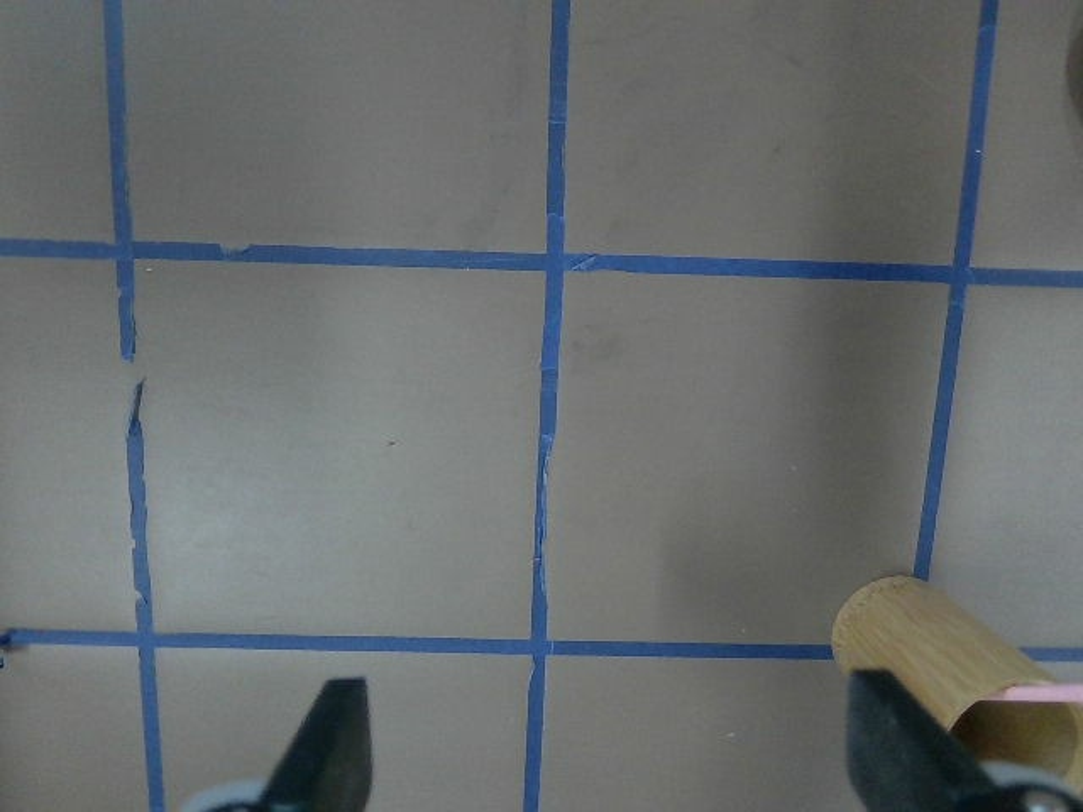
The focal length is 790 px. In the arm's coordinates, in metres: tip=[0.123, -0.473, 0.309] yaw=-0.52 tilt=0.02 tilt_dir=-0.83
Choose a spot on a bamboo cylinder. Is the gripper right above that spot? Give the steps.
Bamboo cylinder: at (940, 662)
Spot straight below the gripper: (554, 440)
Gap right in the image ≈ 0.193 m
Gap up in the image ≈ -0.105 m
Image right, in the arm's axes = (cos(yaw), sin(yaw)) = (cos(-0.52), sin(-0.52)) = (0.868, -0.497)
Image up, in the arm's axes = (-sin(yaw), cos(yaw)) = (0.497, 0.868)
Move = gap right * image right + gap up * image up = 0.193 * (0.868, -0.497) + (-0.105) * (0.497, 0.868) = (0.115, -0.187) m
Target = tip + move = (0.123, -0.473) + (0.115, -0.187) = (0.238, -0.660) m
Length of the move = sqrt(0.115^2 + (-0.187)^2) = 0.220 m
Lined up (within 0.02 m)? 0.220 >= 0.02, so no
